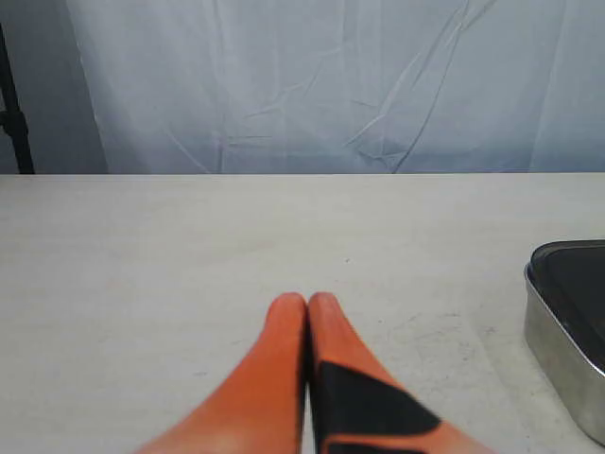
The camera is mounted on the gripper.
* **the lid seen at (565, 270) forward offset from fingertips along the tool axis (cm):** 21.2
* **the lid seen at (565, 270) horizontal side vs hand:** right
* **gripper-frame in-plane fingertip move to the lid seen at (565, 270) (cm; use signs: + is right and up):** [19.7, -9.7]
